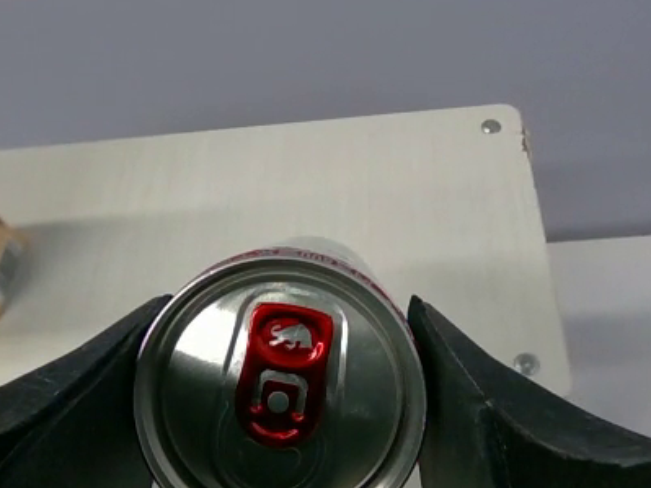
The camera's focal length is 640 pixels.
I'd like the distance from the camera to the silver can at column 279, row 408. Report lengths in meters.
0.115 metres.
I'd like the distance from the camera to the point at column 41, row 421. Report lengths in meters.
0.079 metres.
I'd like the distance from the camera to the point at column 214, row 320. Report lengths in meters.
0.121 metres.
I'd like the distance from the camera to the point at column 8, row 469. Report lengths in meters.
0.069 metres.
